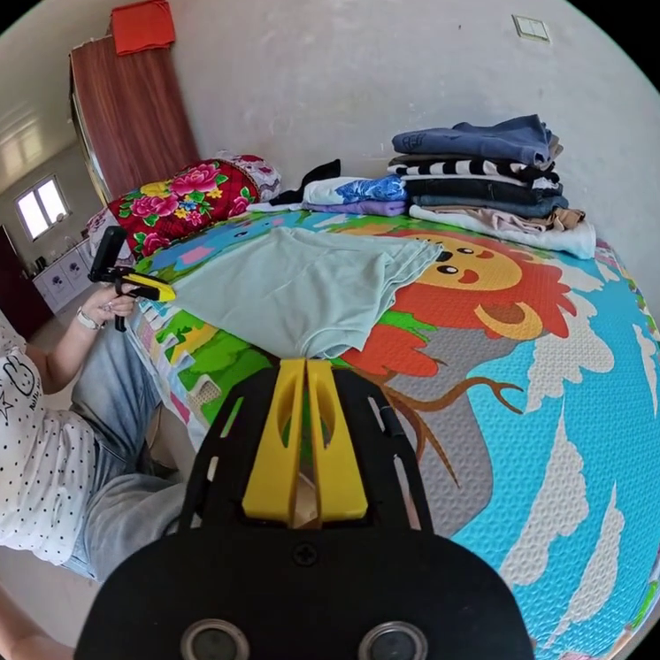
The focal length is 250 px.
Point column 136, row 264 has a depth from the camera of 100.8 cm.
From where the picture was taken, point column 126, row 187 is about 145.8 cm away.
The actual distance between point column 136, row 264 and point column 370, row 228 is close to 112.6 cm.
Point column 309, row 149 lies at a distance from point column 273, row 342 of about 151.2 cm.
